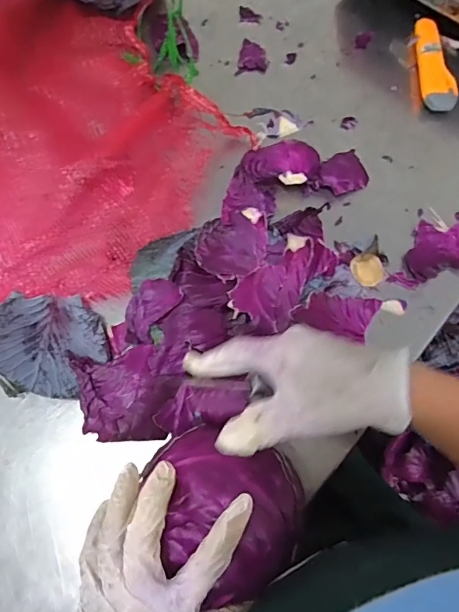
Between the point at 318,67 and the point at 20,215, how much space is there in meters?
0.407

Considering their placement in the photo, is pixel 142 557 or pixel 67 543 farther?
pixel 67 543

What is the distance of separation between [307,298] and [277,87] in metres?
0.289

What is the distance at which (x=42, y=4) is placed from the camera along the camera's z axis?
540 mm

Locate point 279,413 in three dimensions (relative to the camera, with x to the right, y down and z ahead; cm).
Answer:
(3.4, 7.3, 30.1)

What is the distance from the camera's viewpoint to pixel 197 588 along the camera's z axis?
264 millimetres

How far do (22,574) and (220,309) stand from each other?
308 millimetres

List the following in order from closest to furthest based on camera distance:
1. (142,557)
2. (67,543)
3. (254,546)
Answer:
1. (142,557)
2. (254,546)
3. (67,543)

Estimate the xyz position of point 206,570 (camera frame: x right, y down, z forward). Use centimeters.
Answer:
(-1.4, 15.9, 26.4)

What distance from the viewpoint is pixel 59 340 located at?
18.15 inches

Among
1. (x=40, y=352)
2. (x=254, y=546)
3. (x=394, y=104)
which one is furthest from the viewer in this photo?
(x=394, y=104)

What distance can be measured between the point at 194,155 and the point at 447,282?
309 millimetres

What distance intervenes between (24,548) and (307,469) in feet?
0.905

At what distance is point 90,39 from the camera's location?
552 millimetres

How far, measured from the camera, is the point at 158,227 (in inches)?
19.56

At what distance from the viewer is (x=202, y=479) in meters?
0.308

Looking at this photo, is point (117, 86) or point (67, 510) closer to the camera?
point (67, 510)

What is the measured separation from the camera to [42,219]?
503 millimetres

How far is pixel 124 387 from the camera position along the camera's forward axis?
430mm

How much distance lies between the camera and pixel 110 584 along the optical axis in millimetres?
274

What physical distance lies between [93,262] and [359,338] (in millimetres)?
297

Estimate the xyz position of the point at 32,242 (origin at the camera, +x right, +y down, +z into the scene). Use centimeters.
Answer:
(-22.1, -7.1, 49.7)

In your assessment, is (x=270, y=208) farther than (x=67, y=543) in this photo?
Yes
